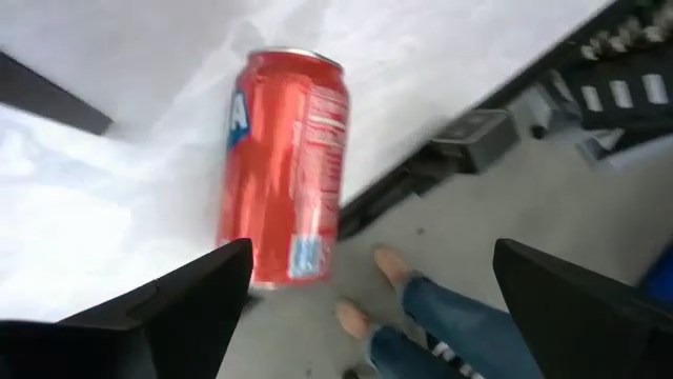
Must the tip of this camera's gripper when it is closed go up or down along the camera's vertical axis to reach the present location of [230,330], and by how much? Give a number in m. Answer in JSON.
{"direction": "down", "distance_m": 0.018}

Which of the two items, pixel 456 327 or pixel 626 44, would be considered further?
pixel 456 327

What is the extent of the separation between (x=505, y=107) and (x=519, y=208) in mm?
1344

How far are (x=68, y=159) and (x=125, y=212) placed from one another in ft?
0.130

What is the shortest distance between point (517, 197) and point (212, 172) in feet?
4.944

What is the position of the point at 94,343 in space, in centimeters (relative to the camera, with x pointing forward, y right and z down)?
(4.8, -3.5, 2.2)

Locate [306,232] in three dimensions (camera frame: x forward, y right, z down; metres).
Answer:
(0.168, -0.016, 0.019)

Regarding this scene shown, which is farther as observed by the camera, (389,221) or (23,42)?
(389,221)

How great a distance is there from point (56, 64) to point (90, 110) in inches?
1.05

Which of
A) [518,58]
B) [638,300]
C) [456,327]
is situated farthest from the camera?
[456,327]

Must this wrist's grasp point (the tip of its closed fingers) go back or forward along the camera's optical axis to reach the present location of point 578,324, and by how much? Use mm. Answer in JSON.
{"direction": "back", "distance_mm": 37}

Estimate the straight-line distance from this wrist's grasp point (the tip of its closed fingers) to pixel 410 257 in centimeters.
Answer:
121.3

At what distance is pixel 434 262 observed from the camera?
132.1 centimetres

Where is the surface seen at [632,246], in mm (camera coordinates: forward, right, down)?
(1832, 1594, 293)

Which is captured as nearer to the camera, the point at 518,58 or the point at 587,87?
the point at 518,58

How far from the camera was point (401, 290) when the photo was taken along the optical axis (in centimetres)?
118.3

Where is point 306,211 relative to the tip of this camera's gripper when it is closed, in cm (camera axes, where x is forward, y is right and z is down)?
(5.7, -2.6, -1.0)

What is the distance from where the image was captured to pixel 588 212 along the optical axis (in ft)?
5.432

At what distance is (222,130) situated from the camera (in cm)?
21.2

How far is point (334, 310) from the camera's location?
116.6 cm

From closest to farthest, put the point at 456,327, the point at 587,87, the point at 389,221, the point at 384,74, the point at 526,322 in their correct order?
1. the point at 526,322
2. the point at 384,74
3. the point at 587,87
4. the point at 456,327
5. the point at 389,221

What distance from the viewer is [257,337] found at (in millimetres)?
1067

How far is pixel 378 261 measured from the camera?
3.966ft

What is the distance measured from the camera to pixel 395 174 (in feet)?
0.852

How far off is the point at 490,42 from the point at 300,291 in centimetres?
97.1

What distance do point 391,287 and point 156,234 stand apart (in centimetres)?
113.6

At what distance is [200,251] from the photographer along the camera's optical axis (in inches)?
8.45
